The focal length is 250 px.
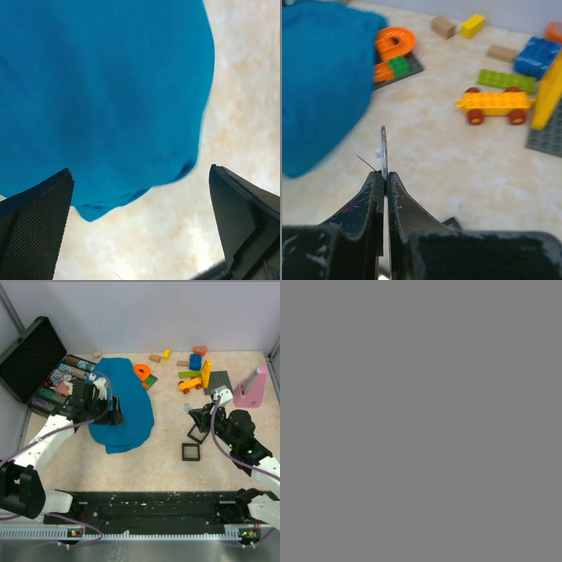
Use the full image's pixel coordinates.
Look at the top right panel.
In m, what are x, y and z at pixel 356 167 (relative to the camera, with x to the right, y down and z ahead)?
(-0.103, 0.044, 0.388)

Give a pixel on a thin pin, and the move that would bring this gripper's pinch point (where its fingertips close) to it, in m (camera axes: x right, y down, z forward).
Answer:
[366,162], offset (-0.067, 0.014, 0.245)

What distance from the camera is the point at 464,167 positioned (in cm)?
38.7

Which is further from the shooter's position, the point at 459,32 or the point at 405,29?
the point at 459,32

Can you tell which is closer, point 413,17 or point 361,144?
point 361,144

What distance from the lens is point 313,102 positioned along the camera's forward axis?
1.177 feet

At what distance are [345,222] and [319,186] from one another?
12.96 inches

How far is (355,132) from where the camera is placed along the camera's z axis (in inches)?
16.66

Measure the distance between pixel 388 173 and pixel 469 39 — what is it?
0.485 metres

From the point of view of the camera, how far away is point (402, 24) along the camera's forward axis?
0.581 m

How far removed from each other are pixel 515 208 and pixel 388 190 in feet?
0.937

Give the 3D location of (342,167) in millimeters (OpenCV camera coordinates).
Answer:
(-126, 44, 388)

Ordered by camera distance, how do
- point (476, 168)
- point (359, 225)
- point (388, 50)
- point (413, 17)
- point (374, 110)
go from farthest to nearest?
point (413, 17) > point (388, 50) > point (374, 110) > point (476, 168) > point (359, 225)

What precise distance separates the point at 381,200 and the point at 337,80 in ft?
1.111

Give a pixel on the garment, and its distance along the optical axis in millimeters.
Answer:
[290, 87], 344 millimeters

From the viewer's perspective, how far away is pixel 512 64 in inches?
19.67

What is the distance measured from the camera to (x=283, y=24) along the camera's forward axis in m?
0.424

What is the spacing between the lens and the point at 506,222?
343 millimetres

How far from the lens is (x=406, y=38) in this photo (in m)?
0.506
